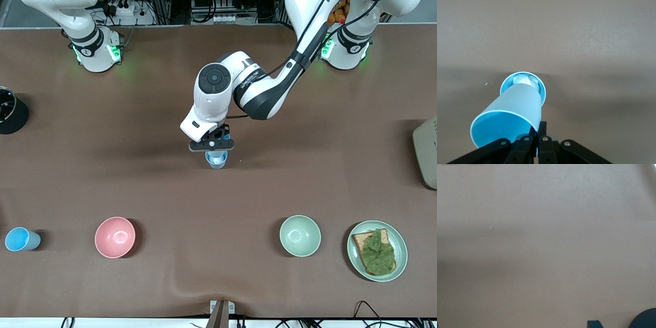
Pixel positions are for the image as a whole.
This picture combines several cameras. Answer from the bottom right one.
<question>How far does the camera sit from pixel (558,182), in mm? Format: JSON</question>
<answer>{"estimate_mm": 585}</answer>
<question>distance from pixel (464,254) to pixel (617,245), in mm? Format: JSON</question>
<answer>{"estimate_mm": 374}</answer>
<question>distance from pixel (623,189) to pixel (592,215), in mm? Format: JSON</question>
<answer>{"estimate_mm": 94}</answer>
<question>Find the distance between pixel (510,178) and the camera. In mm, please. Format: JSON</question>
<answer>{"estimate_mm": 578}</answer>
